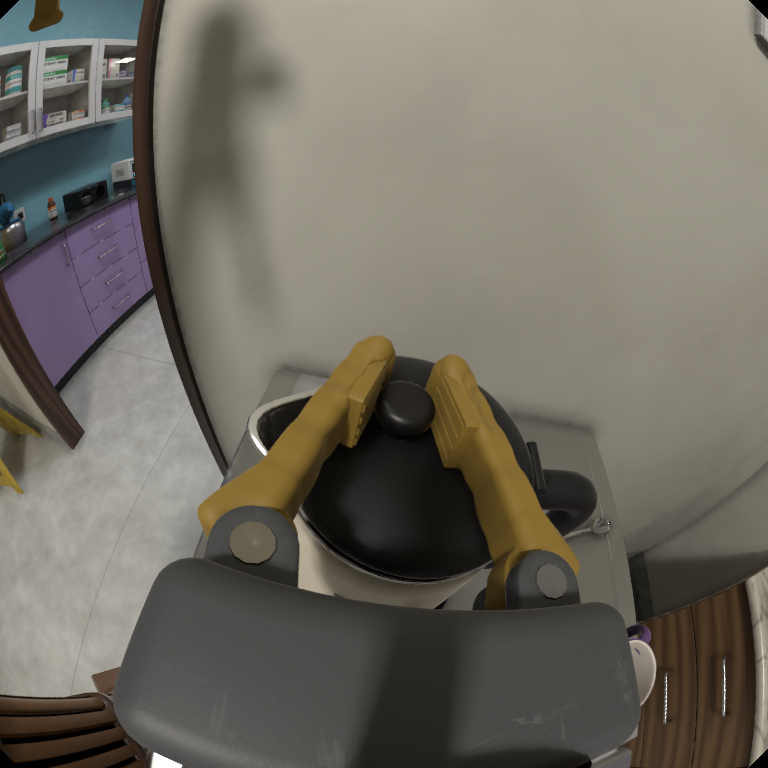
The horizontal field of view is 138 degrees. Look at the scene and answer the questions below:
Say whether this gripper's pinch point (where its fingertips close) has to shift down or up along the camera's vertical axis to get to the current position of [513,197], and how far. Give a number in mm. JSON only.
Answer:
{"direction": "up", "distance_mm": 184}

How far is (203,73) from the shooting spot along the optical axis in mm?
183

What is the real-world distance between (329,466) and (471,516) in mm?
58

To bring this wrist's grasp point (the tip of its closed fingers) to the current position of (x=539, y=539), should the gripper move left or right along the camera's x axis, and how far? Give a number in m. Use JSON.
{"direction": "right", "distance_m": 0.029}

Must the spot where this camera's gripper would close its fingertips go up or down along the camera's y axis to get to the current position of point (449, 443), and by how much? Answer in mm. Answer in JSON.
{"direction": "down", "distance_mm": 24}

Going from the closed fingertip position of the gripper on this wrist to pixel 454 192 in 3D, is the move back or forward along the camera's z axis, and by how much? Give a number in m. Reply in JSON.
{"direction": "forward", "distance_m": 0.138}

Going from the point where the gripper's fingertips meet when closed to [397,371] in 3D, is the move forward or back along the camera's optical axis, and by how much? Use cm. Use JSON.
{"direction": "forward", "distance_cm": 2.6}

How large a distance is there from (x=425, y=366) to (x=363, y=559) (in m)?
0.105

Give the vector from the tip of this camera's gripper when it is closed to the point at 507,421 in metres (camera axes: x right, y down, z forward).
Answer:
(0.053, 0.023, 0.021)

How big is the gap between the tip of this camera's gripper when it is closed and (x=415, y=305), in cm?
25.5

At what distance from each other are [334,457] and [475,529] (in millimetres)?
61

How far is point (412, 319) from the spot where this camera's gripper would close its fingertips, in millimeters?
263

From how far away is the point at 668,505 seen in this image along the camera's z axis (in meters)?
0.695

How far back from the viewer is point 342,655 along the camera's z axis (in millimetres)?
30

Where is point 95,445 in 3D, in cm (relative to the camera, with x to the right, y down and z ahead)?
(-139.1, 29.7, 107.5)

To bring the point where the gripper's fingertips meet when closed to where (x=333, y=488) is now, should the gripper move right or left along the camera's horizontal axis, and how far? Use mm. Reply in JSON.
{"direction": "left", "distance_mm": 29}

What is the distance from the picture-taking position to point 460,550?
104 mm

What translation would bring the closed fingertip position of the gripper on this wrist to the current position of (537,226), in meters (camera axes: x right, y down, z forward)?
(0.151, -0.162, 0.147)

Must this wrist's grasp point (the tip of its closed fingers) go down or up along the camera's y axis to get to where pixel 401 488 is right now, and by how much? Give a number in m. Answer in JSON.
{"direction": "down", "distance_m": 0.043}

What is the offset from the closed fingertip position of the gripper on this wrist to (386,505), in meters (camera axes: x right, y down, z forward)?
(-0.010, 0.048, -0.026)
